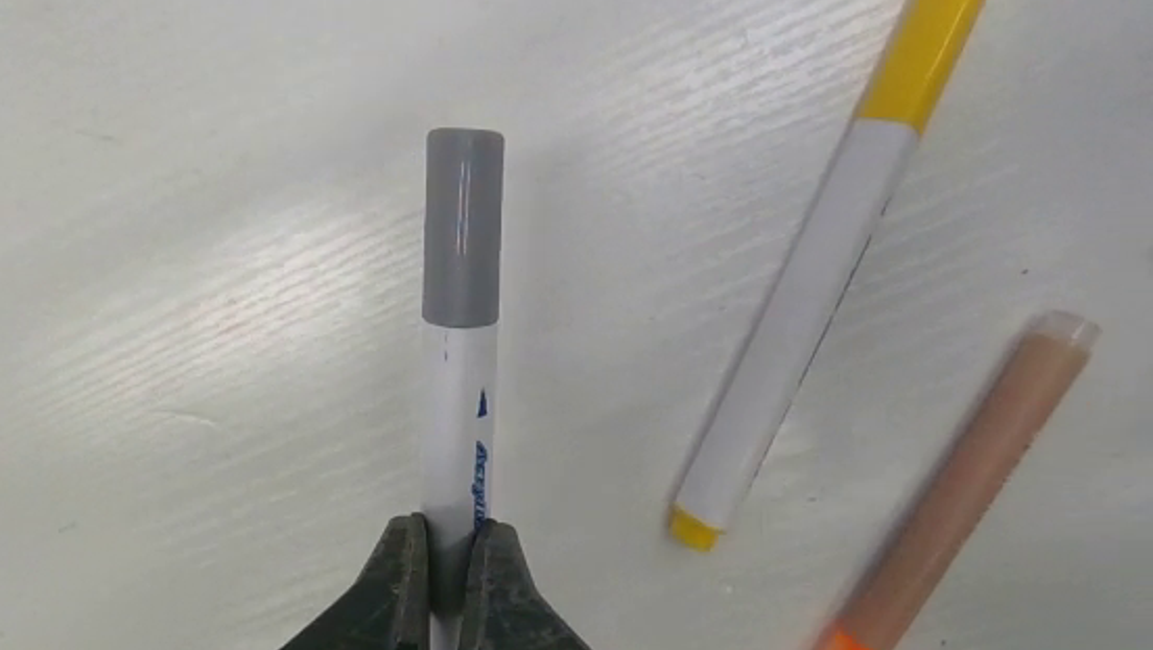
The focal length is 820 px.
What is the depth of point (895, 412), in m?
0.173
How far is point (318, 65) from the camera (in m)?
0.164
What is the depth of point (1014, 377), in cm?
16.8
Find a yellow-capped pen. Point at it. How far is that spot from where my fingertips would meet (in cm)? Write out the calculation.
Where the fingertips would meet: pixel (458, 535), depth ≈ 14.9 cm
Yellow-capped pen: pixel (947, 1), depth ≈ 14.9 cm
Forward = object depth - fingertip depth = 14.9 - 14.9 = 0.0 cm
Right of the fingertips ≈ 9.0 cm
Down from the fingertips ≈ -9.9 cm
Total distance = √(forward² + right² + down²) = √(0.0² + 9.0² + (-9.9)²) = 13.4 cm
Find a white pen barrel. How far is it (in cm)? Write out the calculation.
Pixel: (863, 174)
Edge pixels: (696, 519), (889, 122)
Size in pixels = √((889 - 696)² + (519 - 122)²) = 441 px
Actual size ≈ 8.6 cm
Depth = focal length · actual size / size in pixels = 820 · 8.6 / 441 = 16.0 cm
